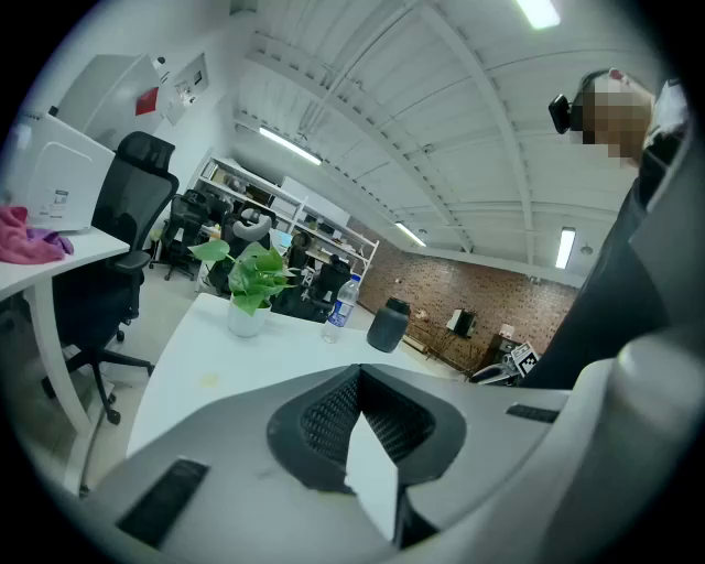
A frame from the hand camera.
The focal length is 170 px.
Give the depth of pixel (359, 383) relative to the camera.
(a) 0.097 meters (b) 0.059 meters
a
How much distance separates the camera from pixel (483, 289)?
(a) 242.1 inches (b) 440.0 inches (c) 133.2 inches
c
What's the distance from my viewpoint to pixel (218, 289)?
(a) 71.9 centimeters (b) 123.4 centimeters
b
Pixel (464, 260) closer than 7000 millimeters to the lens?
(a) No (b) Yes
b
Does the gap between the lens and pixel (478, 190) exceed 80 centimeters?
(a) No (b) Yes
b
